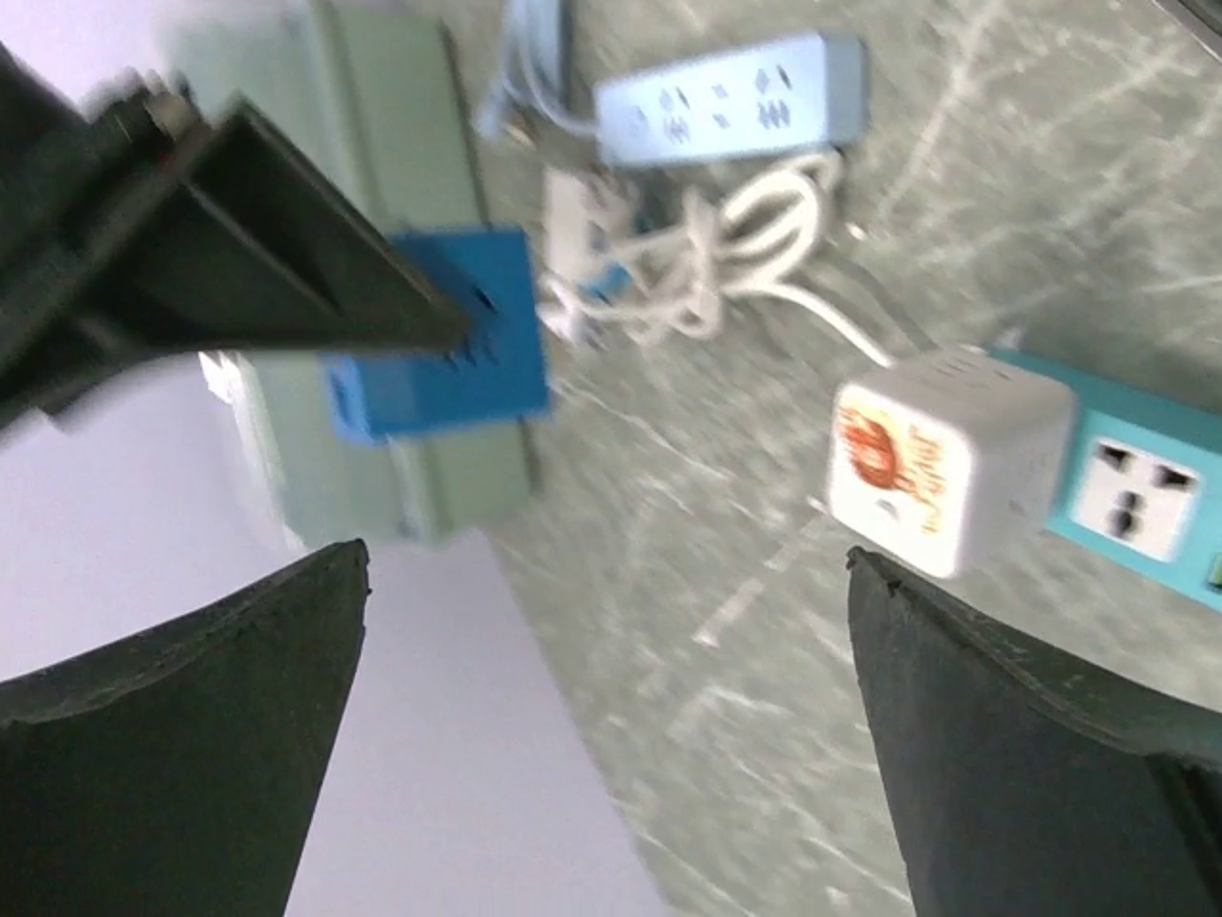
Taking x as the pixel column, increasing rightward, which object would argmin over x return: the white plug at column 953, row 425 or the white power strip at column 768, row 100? the white power strip
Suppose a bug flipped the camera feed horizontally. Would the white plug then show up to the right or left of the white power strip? left
